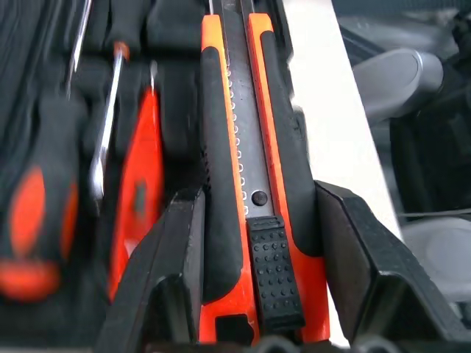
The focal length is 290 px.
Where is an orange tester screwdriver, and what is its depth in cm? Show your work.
Location: (141, 198)
Endpoints: (122, 178), (163, 185)
Apparent span = sqrt((163 - 122)**2 + (185 - 178)**2) = 42 px
True span ~ 1.8 cm
Depth = focal length * true span / apparent span = 290 * 1.8 / 42 = 12.4 cm
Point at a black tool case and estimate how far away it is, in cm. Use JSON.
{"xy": [38, 29], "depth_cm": 15.2}
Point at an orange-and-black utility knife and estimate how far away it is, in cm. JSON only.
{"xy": [266, 287], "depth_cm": 7.9}
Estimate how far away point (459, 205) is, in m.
0.339
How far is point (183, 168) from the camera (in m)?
0.146
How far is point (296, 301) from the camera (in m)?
0.077
